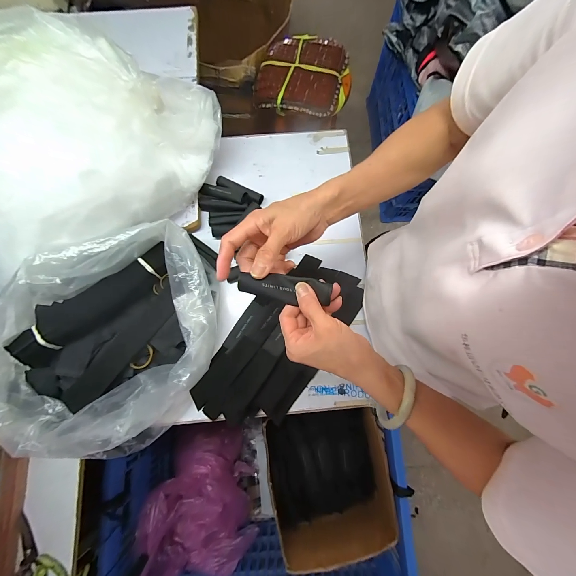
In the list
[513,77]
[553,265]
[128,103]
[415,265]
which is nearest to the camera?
[553,265]

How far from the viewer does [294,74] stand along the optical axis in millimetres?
833

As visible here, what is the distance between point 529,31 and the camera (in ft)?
0.684

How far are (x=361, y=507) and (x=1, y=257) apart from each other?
1.076 meters

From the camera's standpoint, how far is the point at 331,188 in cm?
28.7

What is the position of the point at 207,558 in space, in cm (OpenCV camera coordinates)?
(-25.7, 86.4, 81.9)

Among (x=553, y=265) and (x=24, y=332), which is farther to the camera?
(x=24, y=332)

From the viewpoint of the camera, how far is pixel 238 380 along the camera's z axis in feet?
1.444

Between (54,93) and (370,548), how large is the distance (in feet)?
3.772

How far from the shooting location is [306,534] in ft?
2.480

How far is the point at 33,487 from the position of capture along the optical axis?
0.577 m

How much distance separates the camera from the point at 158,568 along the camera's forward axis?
0.798 m

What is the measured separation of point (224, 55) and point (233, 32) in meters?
0.156

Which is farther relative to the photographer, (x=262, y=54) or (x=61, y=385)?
(x=262, y=54)

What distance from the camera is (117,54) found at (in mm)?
435

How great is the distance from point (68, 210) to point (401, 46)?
119.5cm

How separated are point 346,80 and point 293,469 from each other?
1245 millimetres

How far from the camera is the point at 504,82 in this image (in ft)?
0.725

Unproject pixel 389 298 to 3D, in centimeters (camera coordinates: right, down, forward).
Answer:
(16.7, 1.8, 42.5)

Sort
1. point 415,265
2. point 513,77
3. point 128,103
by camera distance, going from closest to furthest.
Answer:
1. point 513,77
2. point 415,265
3. point 128,103

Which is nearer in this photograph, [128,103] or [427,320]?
[427,320]

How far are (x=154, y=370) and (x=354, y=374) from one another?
36.2 centimetres

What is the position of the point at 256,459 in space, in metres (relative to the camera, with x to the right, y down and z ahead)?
(-0.138, 0.743, 1.115)
